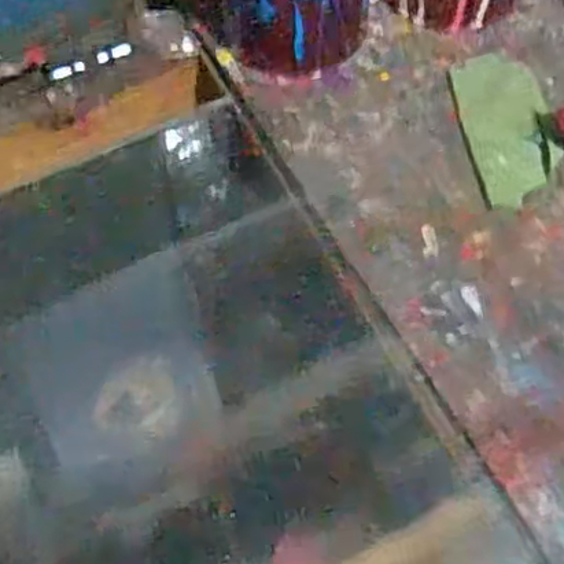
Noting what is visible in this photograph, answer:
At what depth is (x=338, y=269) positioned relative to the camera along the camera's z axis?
0.550 metres

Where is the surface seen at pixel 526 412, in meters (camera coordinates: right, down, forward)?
(0.138, 0.073, 0.509)

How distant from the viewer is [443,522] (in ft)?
1.582

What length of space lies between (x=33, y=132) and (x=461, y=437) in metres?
0.370

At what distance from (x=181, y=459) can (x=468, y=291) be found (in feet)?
0.653

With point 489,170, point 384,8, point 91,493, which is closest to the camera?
point 91,493

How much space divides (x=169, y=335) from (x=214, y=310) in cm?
3.2

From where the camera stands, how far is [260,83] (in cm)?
60.9

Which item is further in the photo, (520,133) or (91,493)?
(520,133)

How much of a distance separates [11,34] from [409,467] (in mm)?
362

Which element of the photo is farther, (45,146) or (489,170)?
(45,146)

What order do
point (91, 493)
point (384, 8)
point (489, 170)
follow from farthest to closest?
point (384, 8)
point (489, 170)
point (91, 493)

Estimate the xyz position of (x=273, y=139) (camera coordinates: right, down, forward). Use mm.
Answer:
(-6, -98, 594)

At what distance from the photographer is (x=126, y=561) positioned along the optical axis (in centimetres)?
45.8

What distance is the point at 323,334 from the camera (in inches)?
20.93

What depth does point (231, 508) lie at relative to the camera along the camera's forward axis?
0.479 meters

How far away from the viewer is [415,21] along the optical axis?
639 millimetres

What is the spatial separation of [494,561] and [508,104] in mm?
302

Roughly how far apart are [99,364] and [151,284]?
0.201 ft

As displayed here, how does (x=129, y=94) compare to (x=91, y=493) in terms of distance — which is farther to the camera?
(x=129, y=94)

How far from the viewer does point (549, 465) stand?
49.7 centimetres

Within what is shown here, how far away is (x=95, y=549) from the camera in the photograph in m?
0.456

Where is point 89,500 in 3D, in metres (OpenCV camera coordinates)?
(-0.101, 0.115, 0.468)
